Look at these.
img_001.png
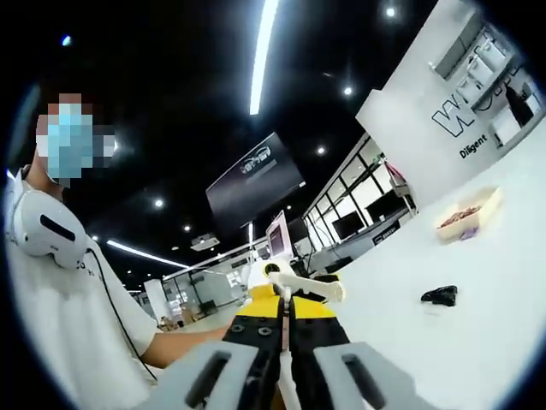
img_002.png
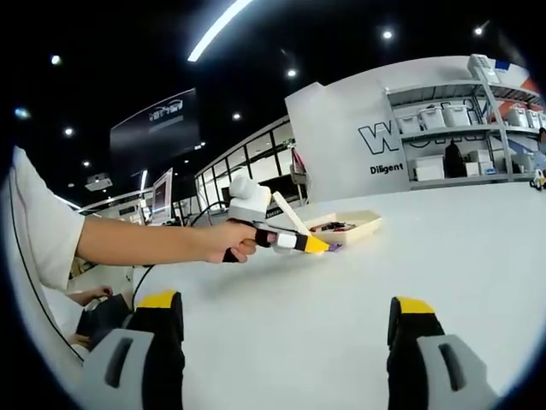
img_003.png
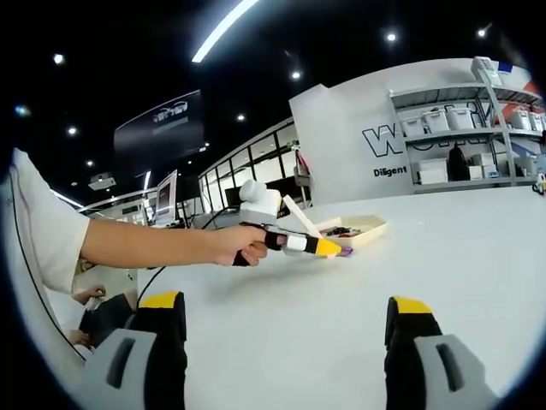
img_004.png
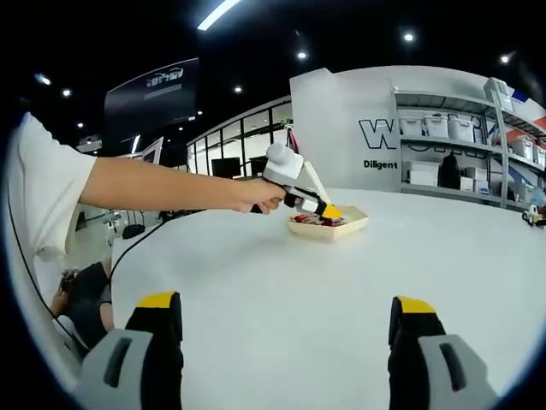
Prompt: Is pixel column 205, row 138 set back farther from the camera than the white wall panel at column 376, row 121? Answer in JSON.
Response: {"result": true}

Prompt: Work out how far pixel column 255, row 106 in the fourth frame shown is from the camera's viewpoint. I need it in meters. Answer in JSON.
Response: {"result_m": 3.89}

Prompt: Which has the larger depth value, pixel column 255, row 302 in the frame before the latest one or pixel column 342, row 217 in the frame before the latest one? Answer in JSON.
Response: {"result": "pixel column 342, row 217 in the frame before the latest one"}

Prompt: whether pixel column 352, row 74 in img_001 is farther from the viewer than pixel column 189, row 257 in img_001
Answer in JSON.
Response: {"result": false}

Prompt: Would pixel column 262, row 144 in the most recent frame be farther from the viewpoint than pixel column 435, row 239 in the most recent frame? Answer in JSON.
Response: {"result": true}

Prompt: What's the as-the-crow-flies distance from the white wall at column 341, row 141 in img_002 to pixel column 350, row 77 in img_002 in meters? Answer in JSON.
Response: {"result_m": 1.14}

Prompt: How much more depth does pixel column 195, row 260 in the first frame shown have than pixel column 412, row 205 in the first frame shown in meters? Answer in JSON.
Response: {"result_m": 2.90}

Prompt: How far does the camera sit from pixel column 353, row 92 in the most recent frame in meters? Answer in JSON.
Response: {"result_m": 2.15}

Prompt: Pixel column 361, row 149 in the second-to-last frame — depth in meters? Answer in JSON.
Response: {"result_m": 2.38}

